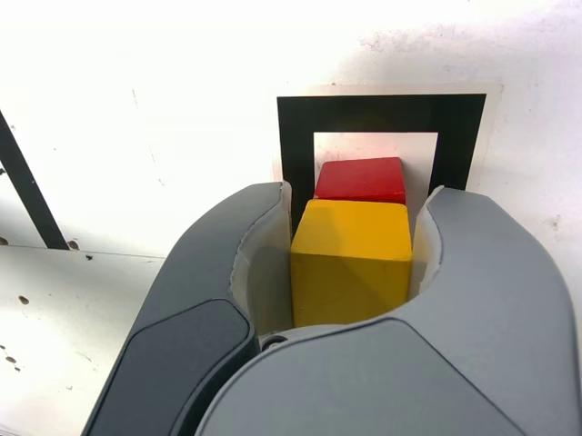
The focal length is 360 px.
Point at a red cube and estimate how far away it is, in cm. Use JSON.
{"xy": [360, 179], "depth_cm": 16.7}
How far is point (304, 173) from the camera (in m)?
0.198
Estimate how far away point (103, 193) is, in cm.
23.1
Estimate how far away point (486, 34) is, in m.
0.148
